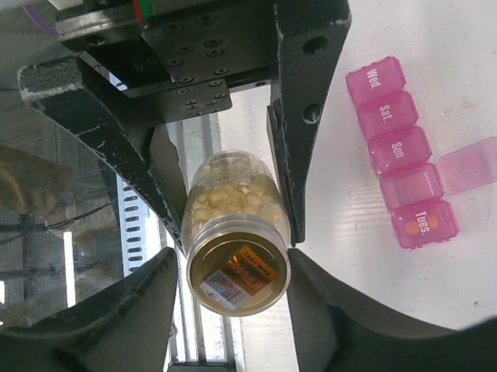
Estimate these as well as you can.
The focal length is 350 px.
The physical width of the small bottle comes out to 5 cm.
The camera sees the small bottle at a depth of 13 cm.
